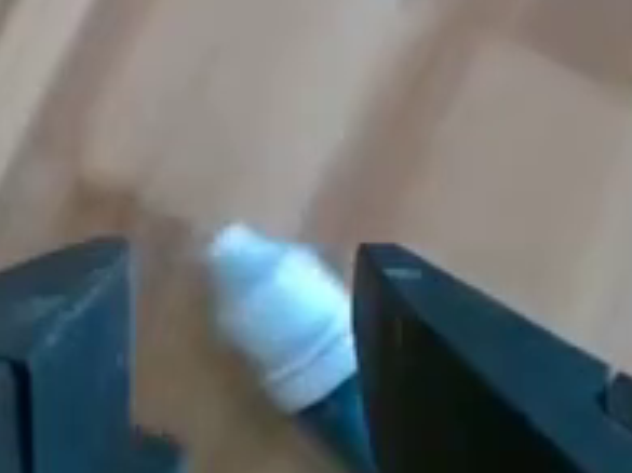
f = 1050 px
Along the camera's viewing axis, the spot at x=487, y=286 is 6.7 inches out.
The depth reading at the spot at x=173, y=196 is 6.2 inches.
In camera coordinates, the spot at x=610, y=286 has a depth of 7.0 inches.
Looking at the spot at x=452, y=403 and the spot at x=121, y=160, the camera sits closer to the spot at x=452, y=403.
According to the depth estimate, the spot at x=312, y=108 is 6.4 inches from the camera.
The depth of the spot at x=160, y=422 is 6.2 inches.
